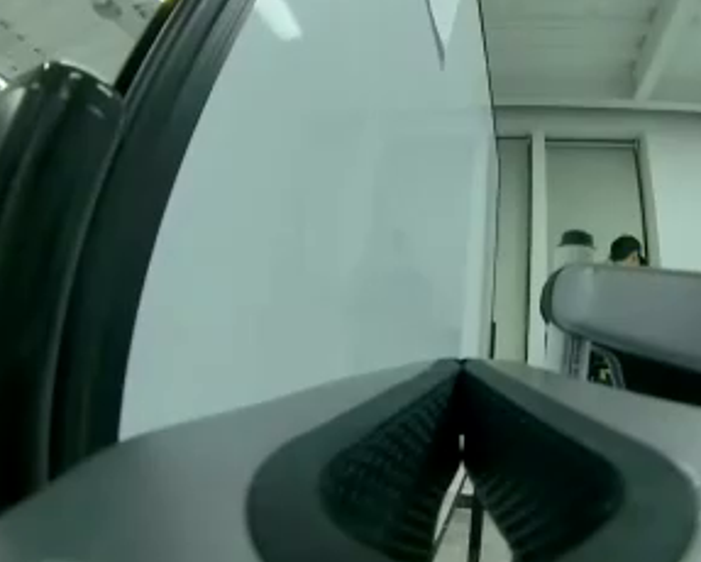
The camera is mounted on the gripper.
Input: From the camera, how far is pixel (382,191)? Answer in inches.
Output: 8.0 in
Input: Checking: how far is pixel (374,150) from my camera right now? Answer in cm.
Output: 18.8 cm
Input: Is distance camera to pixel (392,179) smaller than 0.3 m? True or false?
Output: true
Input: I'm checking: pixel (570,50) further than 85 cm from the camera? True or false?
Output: true
